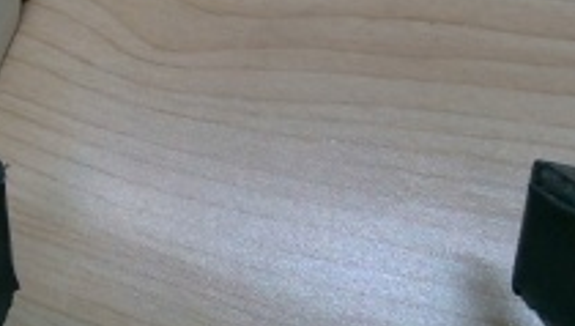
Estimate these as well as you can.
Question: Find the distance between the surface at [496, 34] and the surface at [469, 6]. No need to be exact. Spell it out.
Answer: Ten millimetres.

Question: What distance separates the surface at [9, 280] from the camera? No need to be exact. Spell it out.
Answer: Eighty-six millimetres.

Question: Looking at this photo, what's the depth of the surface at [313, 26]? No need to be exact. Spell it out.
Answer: One hundred fifty-five millimetres.

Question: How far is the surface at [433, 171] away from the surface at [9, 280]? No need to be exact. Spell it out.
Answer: Ninety-one millimetres.

